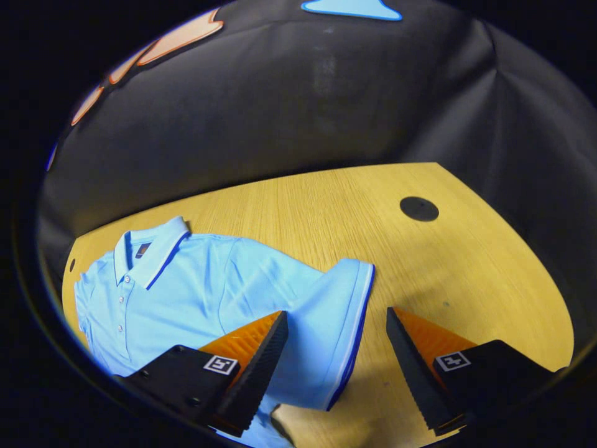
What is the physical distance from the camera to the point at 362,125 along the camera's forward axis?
273 mm

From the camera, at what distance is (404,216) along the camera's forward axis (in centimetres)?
21.0

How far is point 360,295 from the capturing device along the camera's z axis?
0.473 feet

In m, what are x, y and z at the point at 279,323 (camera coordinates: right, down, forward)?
(-0.016, 0.078, 0.123)

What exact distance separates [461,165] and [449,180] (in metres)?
0.194

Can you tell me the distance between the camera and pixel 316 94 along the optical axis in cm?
22.7

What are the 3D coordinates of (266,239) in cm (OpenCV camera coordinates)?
(-3.5, 1.9, 21.5)

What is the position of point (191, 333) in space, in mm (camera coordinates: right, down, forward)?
(-106, 110, 137)

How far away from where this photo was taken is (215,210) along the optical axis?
0.271 meters

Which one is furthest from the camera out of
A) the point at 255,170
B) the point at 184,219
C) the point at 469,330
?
the point at 255,170

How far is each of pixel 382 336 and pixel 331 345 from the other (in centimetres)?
3.9

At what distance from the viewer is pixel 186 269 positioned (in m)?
0.193

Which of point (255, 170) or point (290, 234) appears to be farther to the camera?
point (255, 170)

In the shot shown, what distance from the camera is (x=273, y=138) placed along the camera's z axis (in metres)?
0.271

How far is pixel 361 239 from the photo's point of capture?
0.195 m

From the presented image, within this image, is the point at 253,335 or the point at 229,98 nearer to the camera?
the point at 253,335

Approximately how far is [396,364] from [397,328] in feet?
0.139

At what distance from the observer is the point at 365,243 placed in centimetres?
19.0

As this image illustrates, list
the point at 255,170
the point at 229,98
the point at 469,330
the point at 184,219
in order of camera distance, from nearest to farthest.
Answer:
the point at 469,330
the point at 229,98
the point at 184,219
the point at 255,170

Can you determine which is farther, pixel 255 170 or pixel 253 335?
pixel 255 170

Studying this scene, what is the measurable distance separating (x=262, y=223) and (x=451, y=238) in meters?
0.224

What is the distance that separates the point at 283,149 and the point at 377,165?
0.162 m

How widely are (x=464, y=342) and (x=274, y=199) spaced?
26.6 centimetres
